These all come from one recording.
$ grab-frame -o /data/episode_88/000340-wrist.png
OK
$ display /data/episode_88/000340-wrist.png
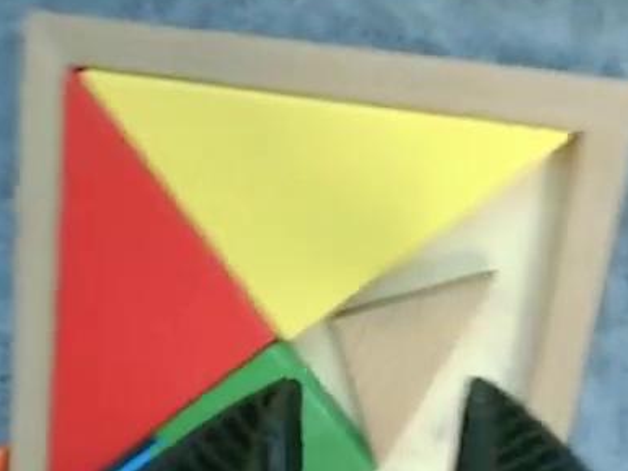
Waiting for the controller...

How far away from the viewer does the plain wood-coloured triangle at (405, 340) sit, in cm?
15.3 centimeters
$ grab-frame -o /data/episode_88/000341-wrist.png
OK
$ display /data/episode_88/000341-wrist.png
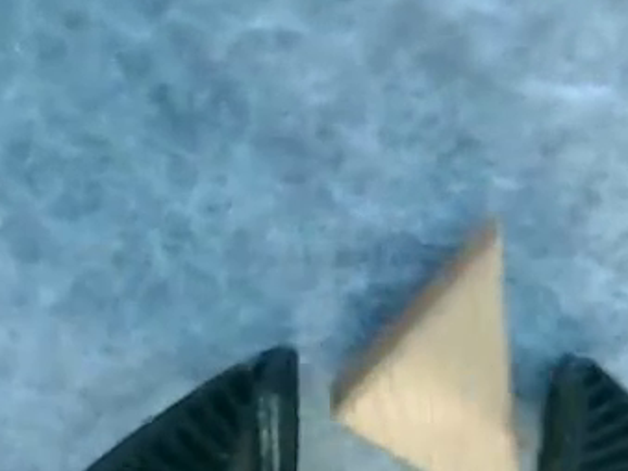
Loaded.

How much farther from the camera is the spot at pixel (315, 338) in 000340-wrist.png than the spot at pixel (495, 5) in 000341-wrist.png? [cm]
6.8 centimeters
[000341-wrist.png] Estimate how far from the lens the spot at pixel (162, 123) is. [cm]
10.0 centimeters
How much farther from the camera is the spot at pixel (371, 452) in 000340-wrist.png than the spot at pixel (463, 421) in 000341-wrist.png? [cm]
4.5 centimeters
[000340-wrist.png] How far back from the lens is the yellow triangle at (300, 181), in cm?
14.5 centimeters
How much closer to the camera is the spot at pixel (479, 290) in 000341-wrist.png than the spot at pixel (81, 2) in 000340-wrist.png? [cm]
5.1 centimeters
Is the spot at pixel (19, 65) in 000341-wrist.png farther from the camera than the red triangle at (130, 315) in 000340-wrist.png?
no
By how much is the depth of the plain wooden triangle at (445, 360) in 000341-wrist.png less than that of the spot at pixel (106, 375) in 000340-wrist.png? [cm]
5.3 centimeters
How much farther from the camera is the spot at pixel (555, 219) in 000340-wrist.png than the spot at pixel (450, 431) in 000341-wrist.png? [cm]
3.3 centimeters
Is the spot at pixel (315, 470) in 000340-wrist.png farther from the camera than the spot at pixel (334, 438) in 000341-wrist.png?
yes
